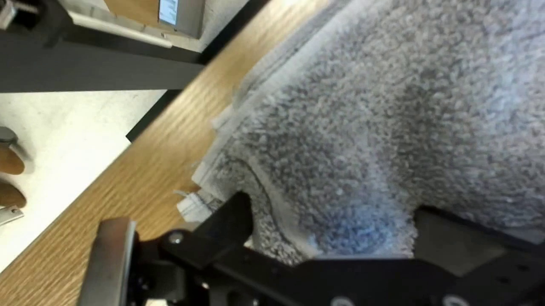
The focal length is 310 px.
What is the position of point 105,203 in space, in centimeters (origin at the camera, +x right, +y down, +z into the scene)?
(-8.9, 2.7, 16.7)

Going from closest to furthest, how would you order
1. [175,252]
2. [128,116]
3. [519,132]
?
[175,252] → [519,132] → [128,116]

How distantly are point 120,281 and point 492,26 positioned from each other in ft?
0.495

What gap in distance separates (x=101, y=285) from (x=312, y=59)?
0.107m

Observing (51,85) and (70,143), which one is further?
(70,143)

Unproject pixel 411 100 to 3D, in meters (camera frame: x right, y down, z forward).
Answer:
(0.056, -0.022, 0.127)

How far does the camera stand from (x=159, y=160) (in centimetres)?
15.7

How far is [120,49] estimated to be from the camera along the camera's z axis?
1.442 ft

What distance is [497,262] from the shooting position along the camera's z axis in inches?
3.37

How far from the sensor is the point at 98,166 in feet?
3.320

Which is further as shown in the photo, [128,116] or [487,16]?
[128,116]

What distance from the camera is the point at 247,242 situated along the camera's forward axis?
93 mm

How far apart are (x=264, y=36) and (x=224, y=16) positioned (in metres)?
0.748

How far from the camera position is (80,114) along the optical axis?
3.209 feet

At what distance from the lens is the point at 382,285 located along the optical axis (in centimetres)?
8.4

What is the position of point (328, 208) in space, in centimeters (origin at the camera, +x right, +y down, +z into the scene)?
(2.5, 2.5, 14.0)

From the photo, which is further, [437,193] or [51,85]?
[51,85]

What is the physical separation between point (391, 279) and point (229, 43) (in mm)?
113

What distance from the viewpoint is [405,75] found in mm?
125

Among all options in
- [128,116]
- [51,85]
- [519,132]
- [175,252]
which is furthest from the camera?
[128,116]

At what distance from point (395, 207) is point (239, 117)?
8.0 cm

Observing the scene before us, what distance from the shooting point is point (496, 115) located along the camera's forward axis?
4.77 inches

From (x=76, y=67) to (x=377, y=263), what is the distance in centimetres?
44.1
